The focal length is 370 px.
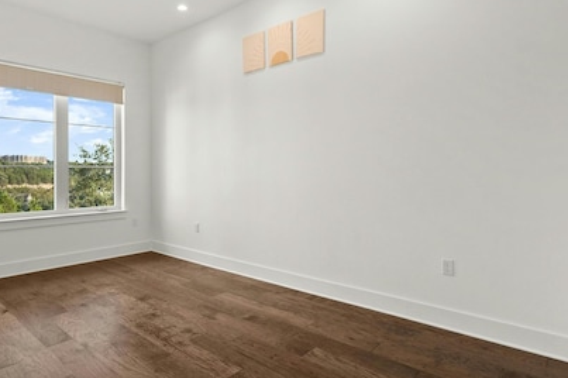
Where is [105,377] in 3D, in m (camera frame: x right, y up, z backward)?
(-1.03, -1.07, -2.02)

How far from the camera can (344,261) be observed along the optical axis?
3450mm

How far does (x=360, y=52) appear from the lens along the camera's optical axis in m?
3.27

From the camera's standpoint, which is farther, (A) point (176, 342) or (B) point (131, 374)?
(A) point (176, 342)

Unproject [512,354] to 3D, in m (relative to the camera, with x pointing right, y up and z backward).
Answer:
(1.41, -1.04, -2.63)

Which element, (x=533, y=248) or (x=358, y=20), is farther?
(x=358, y=20)

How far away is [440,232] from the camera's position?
117 inches

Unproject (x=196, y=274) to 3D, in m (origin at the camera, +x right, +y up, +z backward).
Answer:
(-1.02, -0.96, -4.14)

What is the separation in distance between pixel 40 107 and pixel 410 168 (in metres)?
4.16

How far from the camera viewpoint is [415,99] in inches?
119

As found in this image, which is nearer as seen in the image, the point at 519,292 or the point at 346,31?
the point at 519,292

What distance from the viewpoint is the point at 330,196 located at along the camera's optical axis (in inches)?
138

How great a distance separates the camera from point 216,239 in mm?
4472

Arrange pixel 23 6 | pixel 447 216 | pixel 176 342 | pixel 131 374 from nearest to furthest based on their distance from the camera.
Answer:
1. pixel 131 374
2. pixel 176 342
3. pixel 447 216
4. pixel 23 6

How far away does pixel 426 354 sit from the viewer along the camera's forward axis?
254cm

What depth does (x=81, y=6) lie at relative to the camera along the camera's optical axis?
3.81 meters

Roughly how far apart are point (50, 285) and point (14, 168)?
4.80 feet

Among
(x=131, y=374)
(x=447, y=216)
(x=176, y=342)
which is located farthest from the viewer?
(x=447, y=216)

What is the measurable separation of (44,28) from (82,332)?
3.54 m

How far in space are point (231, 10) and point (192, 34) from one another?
0.72m

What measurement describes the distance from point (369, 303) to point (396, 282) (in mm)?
307

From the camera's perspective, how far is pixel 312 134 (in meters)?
3.59

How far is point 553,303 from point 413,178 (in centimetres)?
113
